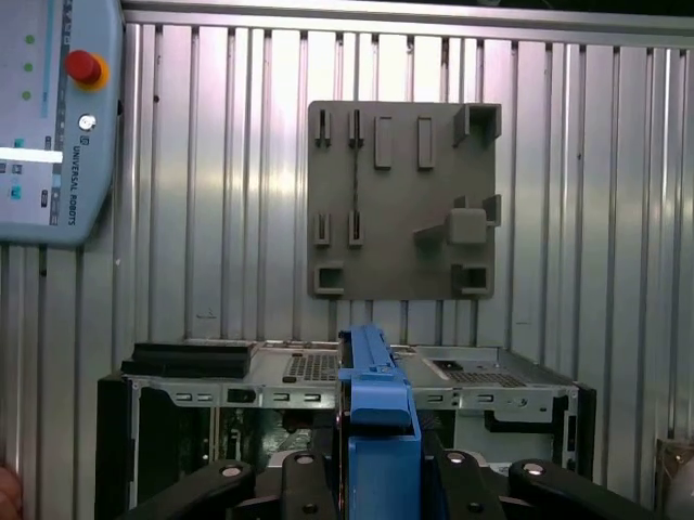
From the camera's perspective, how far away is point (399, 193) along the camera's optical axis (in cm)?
47.2

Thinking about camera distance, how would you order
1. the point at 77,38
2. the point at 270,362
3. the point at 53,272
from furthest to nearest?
the point at 53,272, the point at 77,38, the point at 270,362

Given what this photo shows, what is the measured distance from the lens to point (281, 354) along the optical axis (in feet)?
1.322

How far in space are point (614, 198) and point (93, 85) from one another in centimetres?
58.0

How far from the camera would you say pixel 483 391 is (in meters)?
0.313

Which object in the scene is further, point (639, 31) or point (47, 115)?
point (639, 31)

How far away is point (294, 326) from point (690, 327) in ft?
1.510

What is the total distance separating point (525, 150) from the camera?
48.9 cm

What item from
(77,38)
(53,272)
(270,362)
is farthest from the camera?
(53,272)

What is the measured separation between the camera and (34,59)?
1.416 feet

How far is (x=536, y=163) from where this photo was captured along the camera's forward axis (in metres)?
0.490

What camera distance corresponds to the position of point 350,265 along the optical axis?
1.550ft

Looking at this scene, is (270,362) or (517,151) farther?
(517,151)

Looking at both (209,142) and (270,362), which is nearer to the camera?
(270,362)

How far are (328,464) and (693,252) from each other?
1.856 ft

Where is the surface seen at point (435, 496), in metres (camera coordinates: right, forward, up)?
(0.023, 0.107, -0.058)

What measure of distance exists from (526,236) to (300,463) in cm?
44.5

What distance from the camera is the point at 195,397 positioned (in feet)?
0.989

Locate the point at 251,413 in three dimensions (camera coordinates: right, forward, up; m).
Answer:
(-0.085, 0.390, -0.135)

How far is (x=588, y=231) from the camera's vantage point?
49.2 centimetres

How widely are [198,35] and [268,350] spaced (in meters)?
0.355

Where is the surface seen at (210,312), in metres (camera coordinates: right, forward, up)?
(-0.148, 0.476, -0.053)

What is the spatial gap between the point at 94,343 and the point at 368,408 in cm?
44.7
